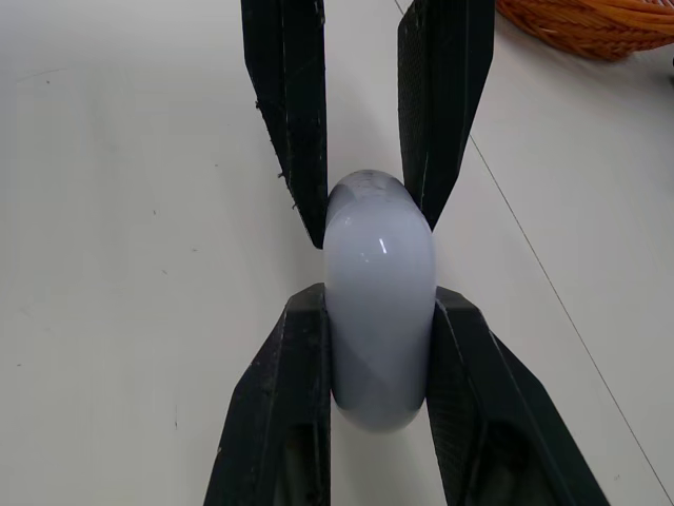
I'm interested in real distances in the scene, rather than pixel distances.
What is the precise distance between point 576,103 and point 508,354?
387 millimetres

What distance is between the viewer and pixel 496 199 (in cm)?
28.0

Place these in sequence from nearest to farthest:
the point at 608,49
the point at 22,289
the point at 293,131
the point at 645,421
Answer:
the point at 293,131 → the point at 22,289 → the point at 645,421 → the point at 608,49

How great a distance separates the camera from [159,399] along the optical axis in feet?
0.544

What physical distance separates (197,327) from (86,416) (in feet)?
0.174

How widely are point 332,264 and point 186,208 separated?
160 millimetres

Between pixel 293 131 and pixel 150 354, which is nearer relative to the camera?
pixel 293 131

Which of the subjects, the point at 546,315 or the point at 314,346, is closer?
the point at 314,346

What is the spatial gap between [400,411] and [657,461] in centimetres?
22.7

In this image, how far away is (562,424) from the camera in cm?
6.1

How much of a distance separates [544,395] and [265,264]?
0.162m

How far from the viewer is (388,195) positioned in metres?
0.080

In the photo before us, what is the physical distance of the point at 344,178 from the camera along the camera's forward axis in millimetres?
94

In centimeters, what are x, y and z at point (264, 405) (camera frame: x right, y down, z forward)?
(-1.1, 2.3, 6.2)

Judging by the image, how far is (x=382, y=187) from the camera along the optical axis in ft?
0.275

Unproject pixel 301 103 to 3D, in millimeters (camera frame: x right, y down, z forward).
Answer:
(-8, -32, 87)

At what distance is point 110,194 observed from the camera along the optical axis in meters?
0.205

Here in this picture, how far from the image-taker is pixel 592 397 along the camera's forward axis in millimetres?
226

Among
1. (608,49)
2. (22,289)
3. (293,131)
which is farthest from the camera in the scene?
(608,49)

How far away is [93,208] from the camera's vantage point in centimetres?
19.9

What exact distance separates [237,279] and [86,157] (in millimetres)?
104

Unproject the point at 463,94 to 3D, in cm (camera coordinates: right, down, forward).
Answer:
(2.7, -3.5, 8.9)

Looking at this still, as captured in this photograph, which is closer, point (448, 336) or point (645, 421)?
point (448, 336)
